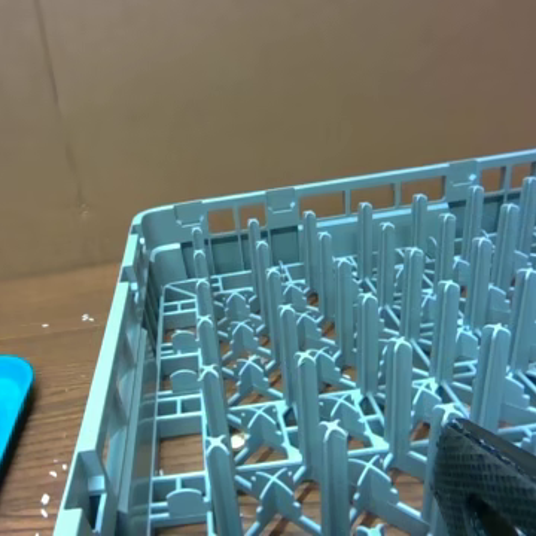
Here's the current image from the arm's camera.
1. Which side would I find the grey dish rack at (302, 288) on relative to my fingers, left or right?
right
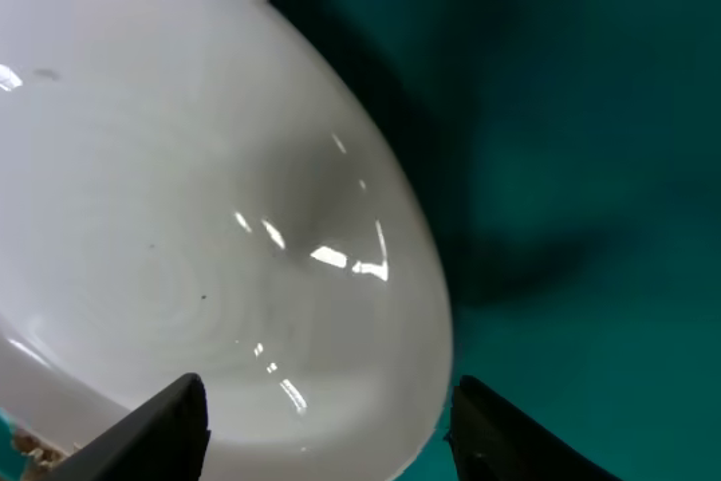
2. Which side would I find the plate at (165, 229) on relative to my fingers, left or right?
left
